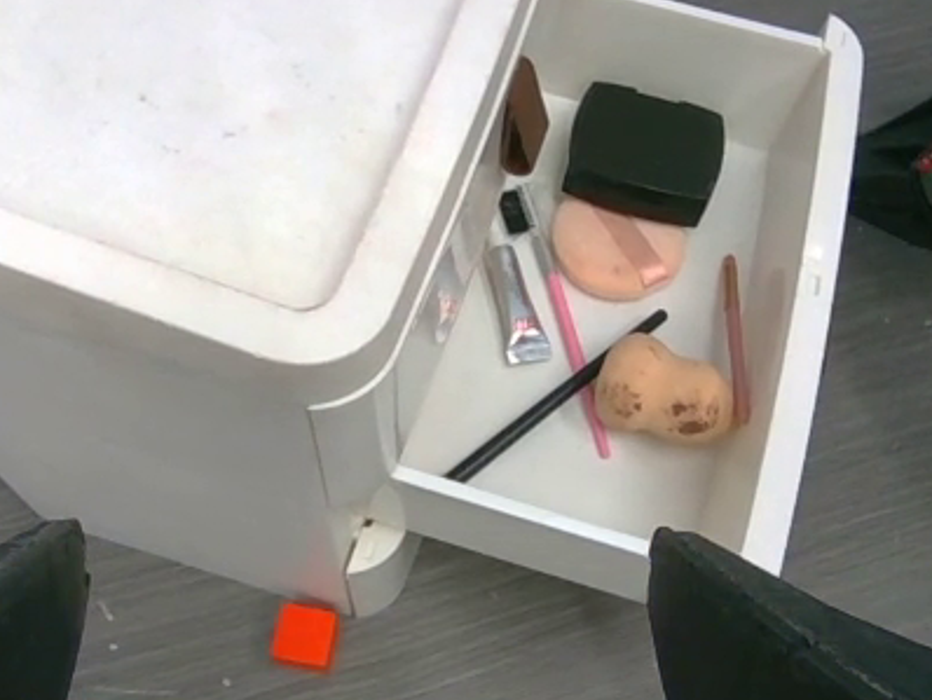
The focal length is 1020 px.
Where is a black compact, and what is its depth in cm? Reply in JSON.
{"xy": [647, 141], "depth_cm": 44.1}
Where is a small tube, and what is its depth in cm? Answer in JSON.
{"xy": [523, 335], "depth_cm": 42.8}
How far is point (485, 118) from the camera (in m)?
0.297
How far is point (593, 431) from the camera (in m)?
0.414
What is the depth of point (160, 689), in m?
0.457
